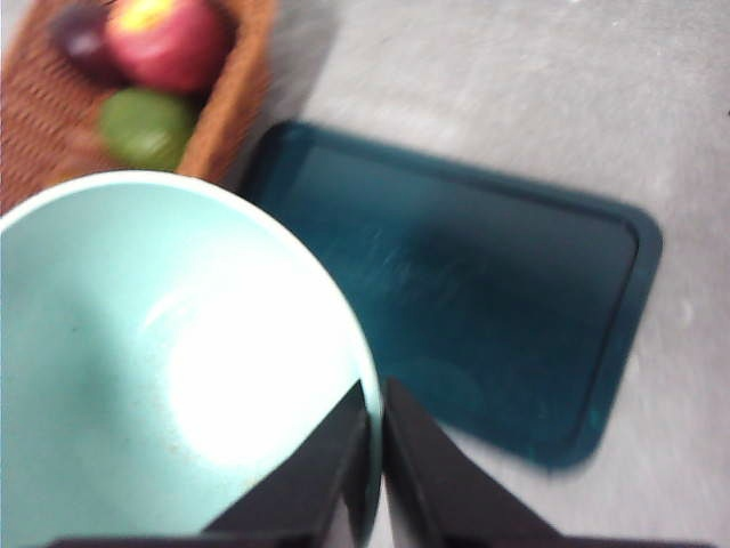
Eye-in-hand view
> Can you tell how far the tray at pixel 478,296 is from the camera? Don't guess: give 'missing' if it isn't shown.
approximately 12 inches
